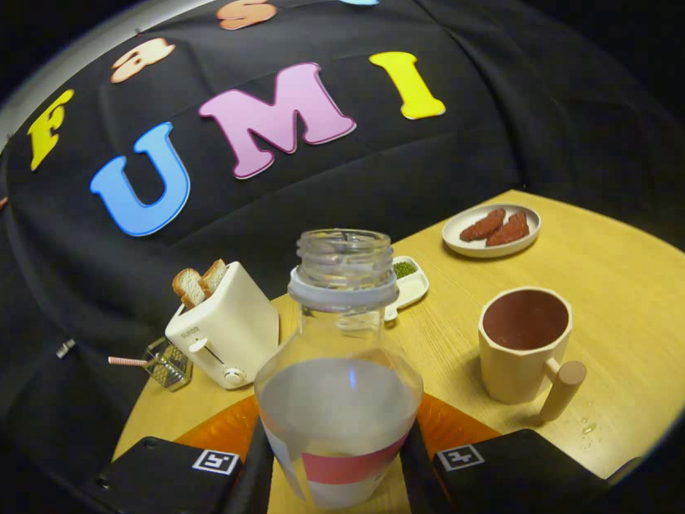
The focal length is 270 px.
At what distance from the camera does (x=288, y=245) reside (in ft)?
2.38

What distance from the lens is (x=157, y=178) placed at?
0.59 meters

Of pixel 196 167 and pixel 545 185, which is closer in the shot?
pixel 196 167

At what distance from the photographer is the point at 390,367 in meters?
0.09

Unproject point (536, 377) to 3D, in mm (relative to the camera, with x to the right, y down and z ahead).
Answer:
(153, 102, 149)

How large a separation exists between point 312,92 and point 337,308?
0.77 m

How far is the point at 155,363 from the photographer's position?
0.46 m

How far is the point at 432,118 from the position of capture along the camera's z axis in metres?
0.70

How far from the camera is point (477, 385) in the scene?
23.4cm

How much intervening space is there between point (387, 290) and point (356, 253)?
1.6 centimetres

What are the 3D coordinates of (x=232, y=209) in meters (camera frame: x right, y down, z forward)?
(-0.290, -0.150, 0.664)

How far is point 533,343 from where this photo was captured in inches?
8.39

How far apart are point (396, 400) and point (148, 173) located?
32.06 inches

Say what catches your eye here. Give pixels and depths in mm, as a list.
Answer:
- uncapped bottle [339, 383]: 77 mm
- cup [523, 344]: 223 mm

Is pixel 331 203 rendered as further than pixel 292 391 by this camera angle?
Yes

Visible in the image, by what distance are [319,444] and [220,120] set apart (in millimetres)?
780

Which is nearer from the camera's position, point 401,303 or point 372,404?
point 372,404

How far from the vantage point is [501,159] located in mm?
785
